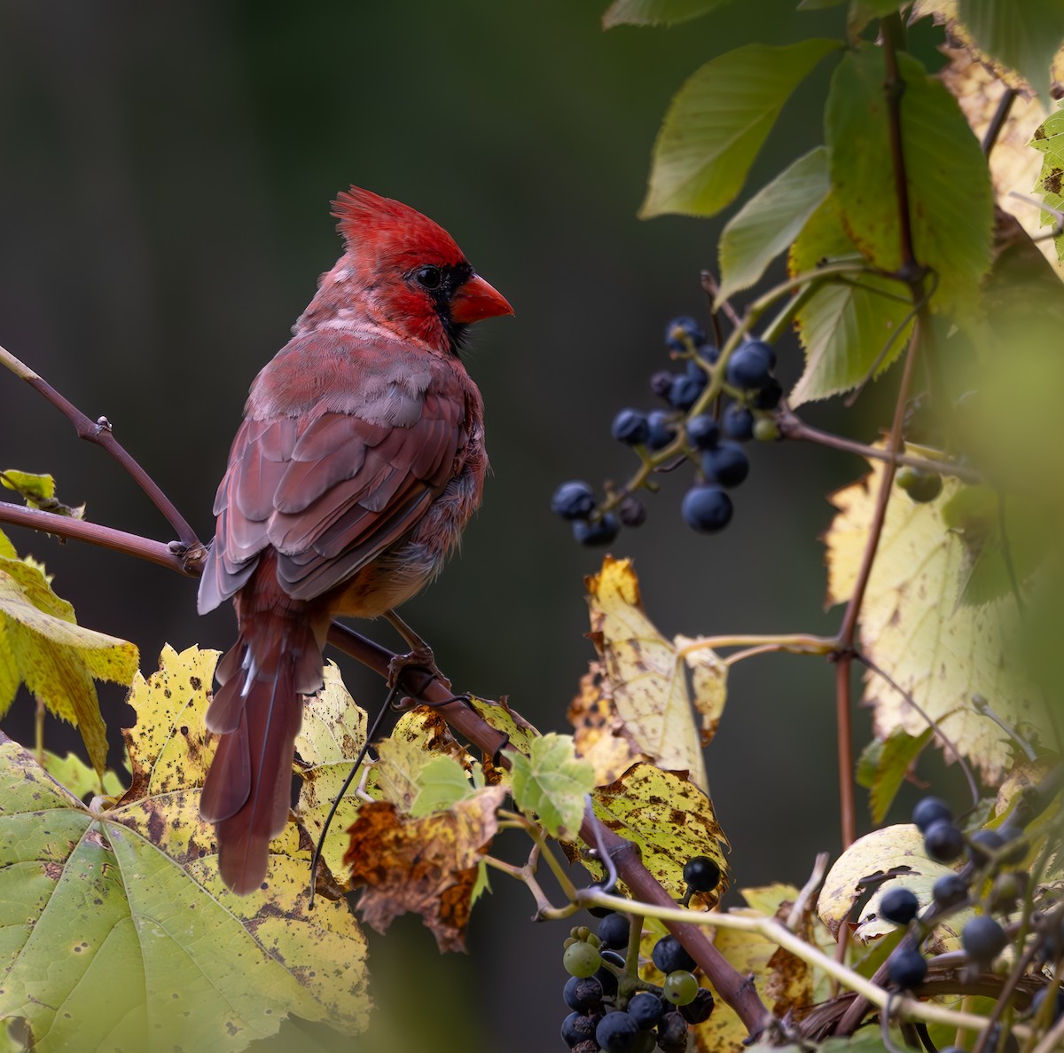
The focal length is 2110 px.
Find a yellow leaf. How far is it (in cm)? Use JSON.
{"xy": [931, 628], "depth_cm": 55.9}
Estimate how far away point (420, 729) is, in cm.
53.8
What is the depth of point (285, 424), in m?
0.77
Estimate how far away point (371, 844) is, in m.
0.45
